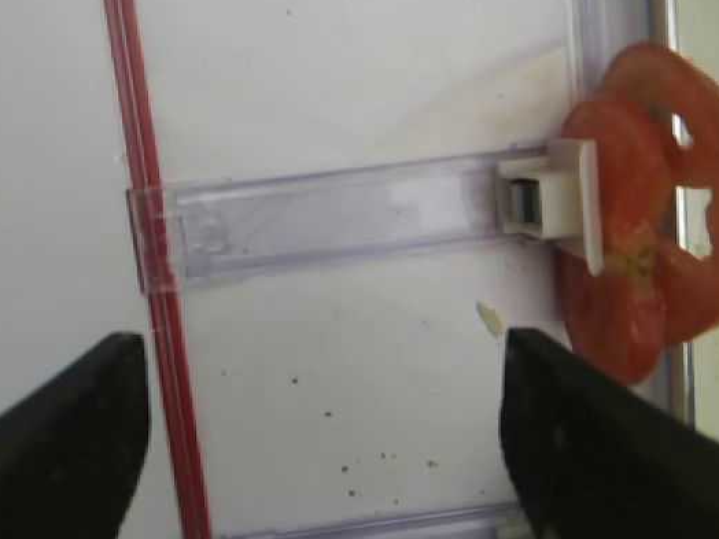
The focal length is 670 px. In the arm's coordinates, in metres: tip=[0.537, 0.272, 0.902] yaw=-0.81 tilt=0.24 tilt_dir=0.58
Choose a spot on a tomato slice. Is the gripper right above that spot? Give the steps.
Tomato slice: pixel (614, 310)
Spot straight below the gripper: (305, 250)
Gap right in the image ≈ 0.093 m
Gap up in the image ≈ -0.011 m
Image right, in the arm's axes = (cos(yaw), sin(yaw)) = (cos(-0.81), sin(-0.81)) = (0.689, -0.724)
Image up, in the arm's axes = (-sin(yaw), cos(yaw)) = (0.724, 0.689)
Move = gap right × image right + gap up × image up = 0.093 × (0.689, -0.724) + (-0.011) × (0.724, 0.689) = (0.056, -0.075) m
New position = tip + move = (0.537, 0.272) + (0.056, -0.075) = (0.593, 0.197) m
Length of the move = √(0.056² + (-0.075)²) = 0.094 m
Lined up (within 0.02 m)? 0.094 ≥ 0.02, so no
